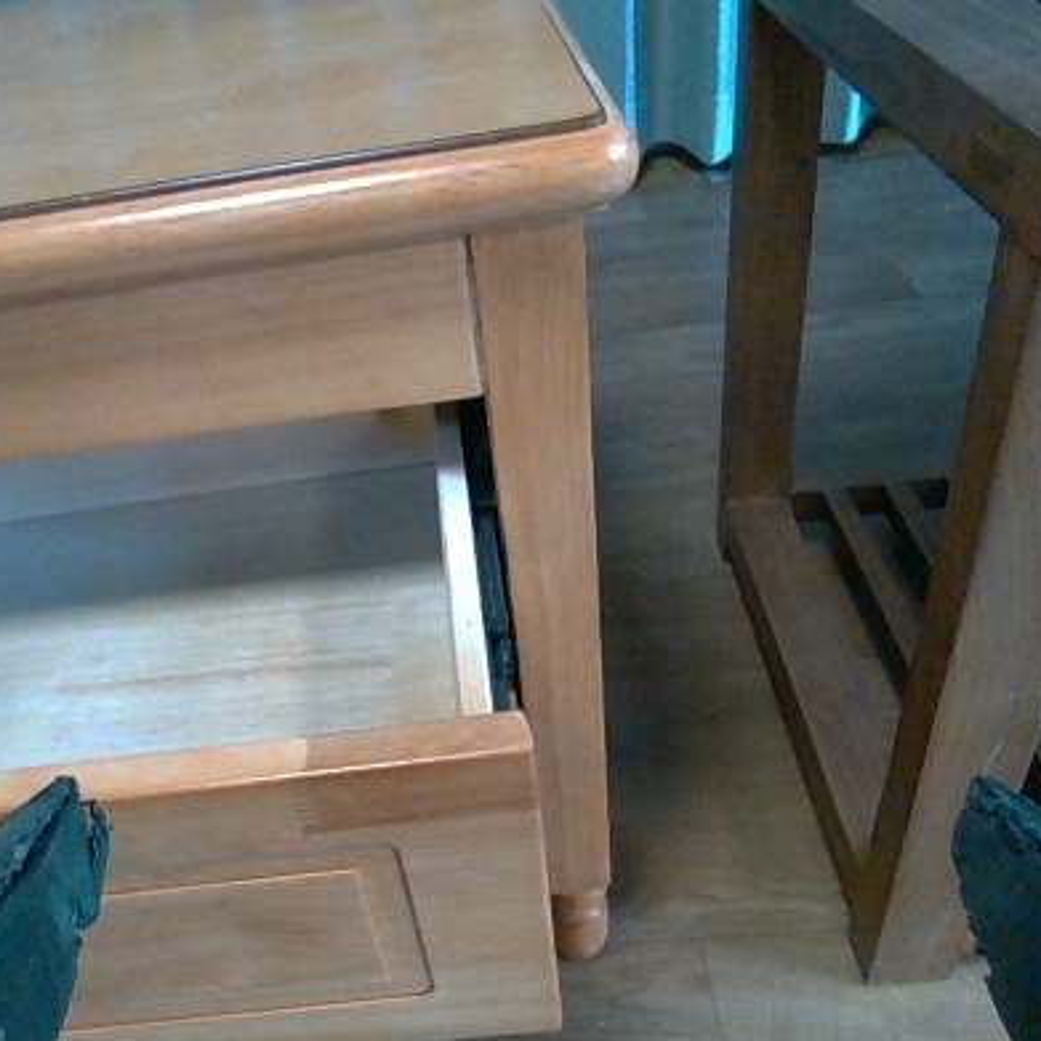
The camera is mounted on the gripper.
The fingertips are 521 millimetres off the floor.
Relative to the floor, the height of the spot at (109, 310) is 459 millimetres.
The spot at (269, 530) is 297 millimetres above the floor.
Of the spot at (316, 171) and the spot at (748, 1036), the spot at (748, 1036) is lower.
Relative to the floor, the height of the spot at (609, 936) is 0 millimetres.
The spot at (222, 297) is 457 millimetres above the floor.
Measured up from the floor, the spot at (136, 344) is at 445 millimetres.
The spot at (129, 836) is 387 millimetres above the floor.
